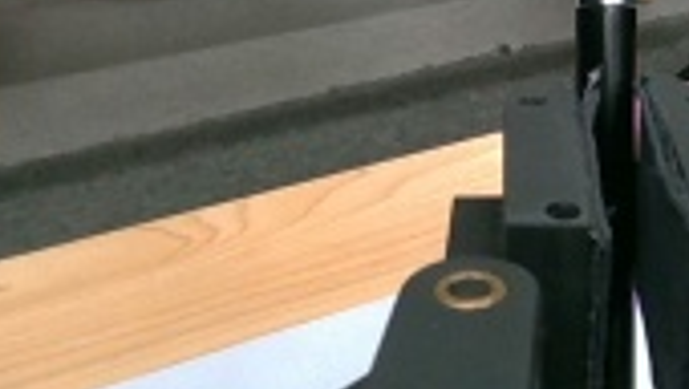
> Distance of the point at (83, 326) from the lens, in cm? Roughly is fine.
37 centimetres
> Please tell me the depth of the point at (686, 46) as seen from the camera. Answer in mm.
1567 millimetres
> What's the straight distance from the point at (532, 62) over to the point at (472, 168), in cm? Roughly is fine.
115 centimetres
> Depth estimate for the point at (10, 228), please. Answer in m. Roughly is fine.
1.31 metres
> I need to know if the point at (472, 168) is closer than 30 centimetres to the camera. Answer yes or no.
No
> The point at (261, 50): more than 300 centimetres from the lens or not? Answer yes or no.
No
